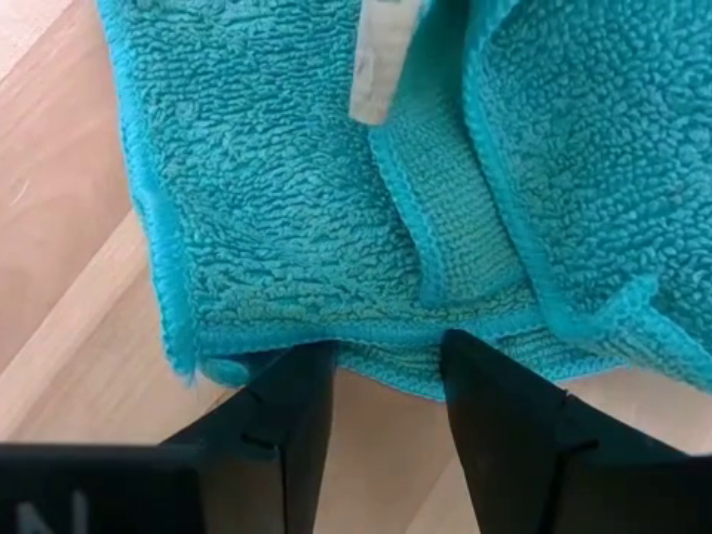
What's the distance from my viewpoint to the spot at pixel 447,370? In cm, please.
9.9 cm
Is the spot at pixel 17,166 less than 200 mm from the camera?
Yes
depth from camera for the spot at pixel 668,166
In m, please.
0.095 m
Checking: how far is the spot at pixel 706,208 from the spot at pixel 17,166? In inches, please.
5.5 in
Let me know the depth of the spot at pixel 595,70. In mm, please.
98 mm
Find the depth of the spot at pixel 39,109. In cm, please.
10.0 cm
